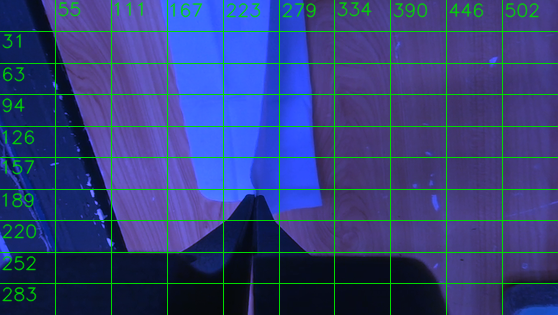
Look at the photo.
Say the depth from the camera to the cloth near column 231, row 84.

I'd estimate 16.9 centimetres.

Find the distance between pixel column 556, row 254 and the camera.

About 15.4 centimetres from the camera.

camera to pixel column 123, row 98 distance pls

Roughly 19.1 centimetres.

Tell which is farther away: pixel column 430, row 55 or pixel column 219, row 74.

Pixel column 219, row 74 is further.

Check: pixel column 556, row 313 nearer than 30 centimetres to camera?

Yes

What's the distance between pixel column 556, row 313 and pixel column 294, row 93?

I'd say 15.9 centimetres.

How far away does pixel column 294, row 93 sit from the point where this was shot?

About 16.0 centimetres from the camera.

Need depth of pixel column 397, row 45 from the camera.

It's roughly 14.5 centimetres from the lens.

